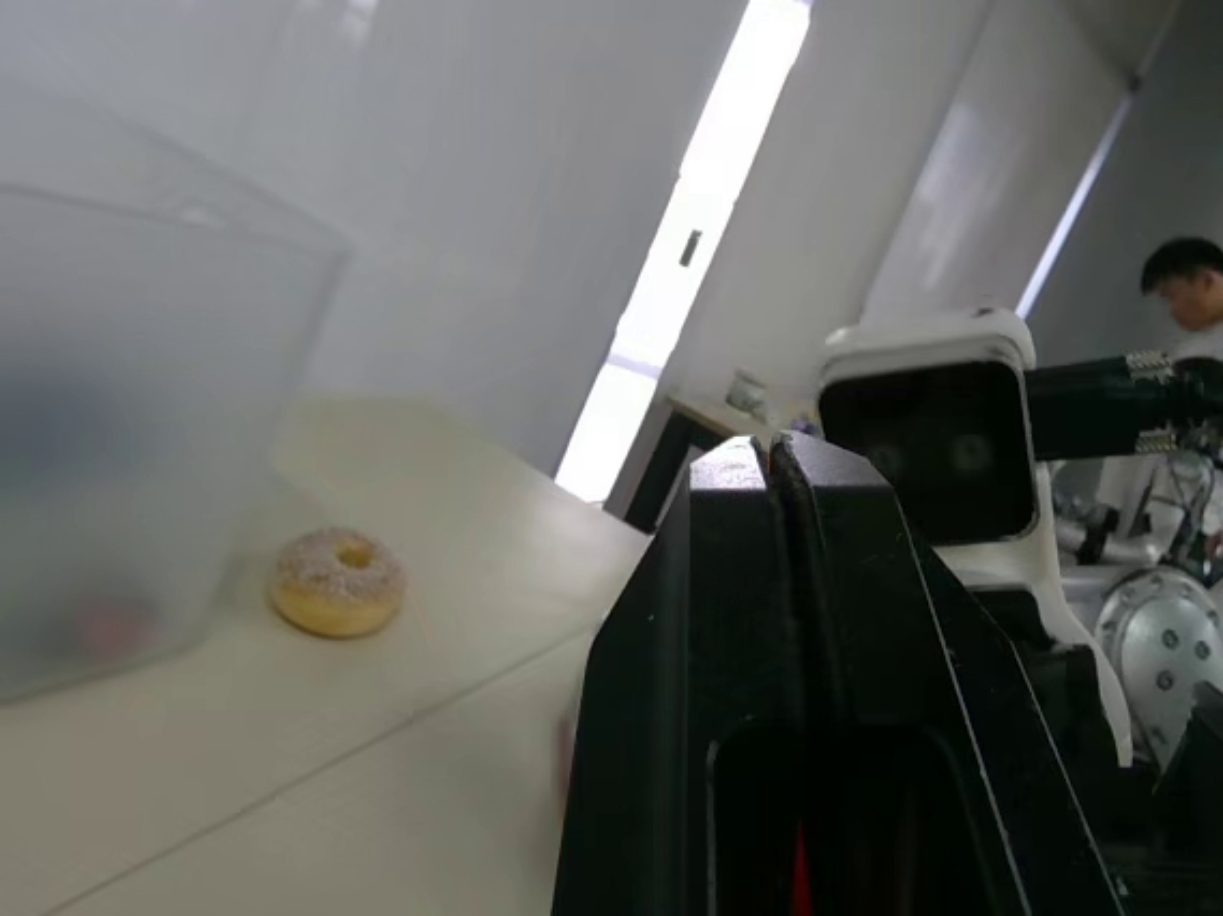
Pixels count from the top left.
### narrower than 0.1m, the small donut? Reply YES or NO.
YES.

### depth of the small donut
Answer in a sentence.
That's 0.477m.

